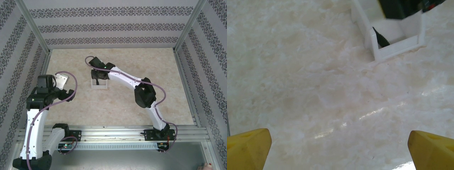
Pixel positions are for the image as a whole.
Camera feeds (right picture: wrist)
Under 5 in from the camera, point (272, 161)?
No.
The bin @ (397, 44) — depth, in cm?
30.9
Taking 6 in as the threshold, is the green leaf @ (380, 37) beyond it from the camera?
Yes.
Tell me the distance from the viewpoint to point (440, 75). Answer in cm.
32.6
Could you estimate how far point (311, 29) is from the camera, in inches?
15.6
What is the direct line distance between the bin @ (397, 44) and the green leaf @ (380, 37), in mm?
54
